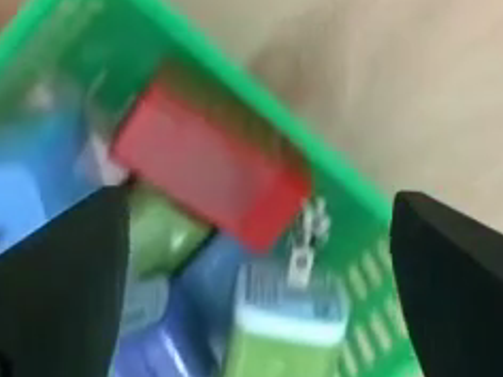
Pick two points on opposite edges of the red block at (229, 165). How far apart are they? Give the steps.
True size ≈ 5.6 cm
Opposite edges: (135, 102), (298, 212)
Size in pixels = √((298 − 135)² + (212 − 102)²) = 197 px
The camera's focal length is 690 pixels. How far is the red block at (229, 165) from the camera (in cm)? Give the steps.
Distance from the camera = focal length × true size / size in pixels = 690 × 5.6 / 197 = 19.6 cm
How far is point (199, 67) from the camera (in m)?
0.224
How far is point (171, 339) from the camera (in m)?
0.211
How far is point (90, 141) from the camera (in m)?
0.213
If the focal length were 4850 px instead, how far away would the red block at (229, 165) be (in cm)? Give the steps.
Distance from the camera = focal length × true size / size in pixels = 4850 × 5.6 / 197 = 137.9 cm
